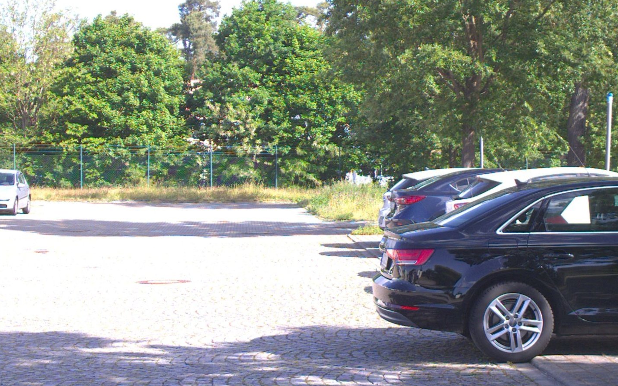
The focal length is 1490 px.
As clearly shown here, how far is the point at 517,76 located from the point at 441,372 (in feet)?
68.5

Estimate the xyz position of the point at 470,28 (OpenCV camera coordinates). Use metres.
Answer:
(3.37, -3.41, 31.08)

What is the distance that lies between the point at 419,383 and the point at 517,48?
76.0 ft

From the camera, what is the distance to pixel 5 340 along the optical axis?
15152 mm

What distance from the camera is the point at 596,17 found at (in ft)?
103

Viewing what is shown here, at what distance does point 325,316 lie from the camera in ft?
54.0

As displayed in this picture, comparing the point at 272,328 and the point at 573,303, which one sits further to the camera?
the point at 272,328

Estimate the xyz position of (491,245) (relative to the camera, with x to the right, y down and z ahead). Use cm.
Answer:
(145, 42, 1188)

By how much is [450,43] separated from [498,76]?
158 cm

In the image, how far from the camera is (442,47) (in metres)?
32.1

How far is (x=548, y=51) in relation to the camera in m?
31.1

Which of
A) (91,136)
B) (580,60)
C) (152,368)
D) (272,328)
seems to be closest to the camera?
(152,368)

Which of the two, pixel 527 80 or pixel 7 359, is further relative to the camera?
pixel 527 80

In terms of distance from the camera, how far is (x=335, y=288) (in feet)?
66.1

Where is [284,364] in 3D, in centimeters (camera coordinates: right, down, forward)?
(-21, 144, 1256)

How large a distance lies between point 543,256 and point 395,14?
20868 millimetres

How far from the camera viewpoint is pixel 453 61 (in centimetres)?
3007

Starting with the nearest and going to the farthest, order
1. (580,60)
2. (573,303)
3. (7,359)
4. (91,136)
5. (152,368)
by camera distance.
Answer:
(573,303)
(152,368)
(7,359)
(580,60)
(91,136)

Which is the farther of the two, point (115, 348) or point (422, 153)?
point (422, 153)

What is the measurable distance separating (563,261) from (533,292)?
34 centimetres

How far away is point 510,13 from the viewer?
101 feet

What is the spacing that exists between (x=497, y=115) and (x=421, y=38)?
2.57m

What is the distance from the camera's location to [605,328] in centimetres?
1176
